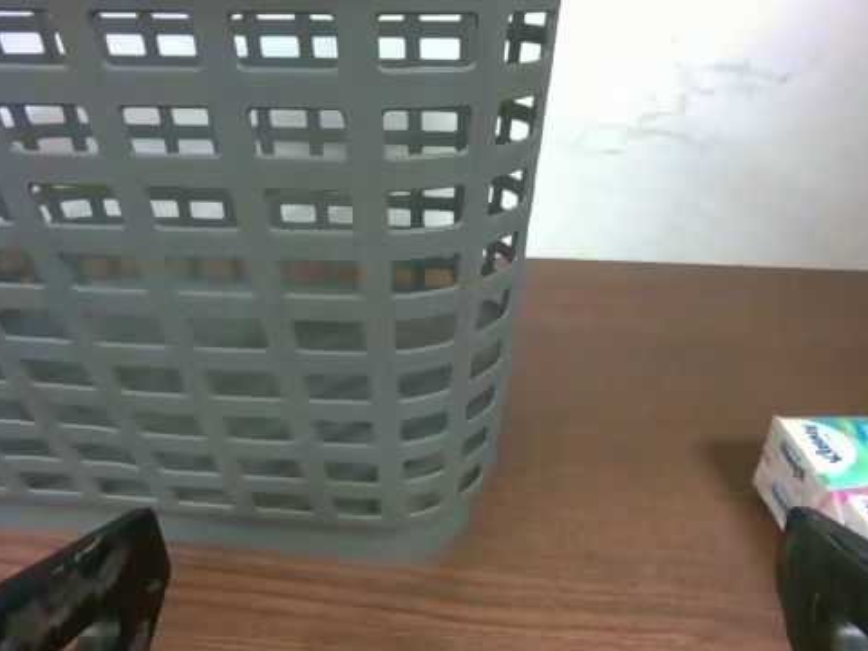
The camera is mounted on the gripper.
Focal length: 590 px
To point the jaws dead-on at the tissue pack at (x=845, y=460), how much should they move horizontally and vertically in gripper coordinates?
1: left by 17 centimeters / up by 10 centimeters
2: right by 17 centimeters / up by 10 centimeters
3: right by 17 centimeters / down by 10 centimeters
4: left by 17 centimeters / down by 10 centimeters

3

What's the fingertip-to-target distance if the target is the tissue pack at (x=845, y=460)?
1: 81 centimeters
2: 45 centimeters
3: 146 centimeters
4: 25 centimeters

4

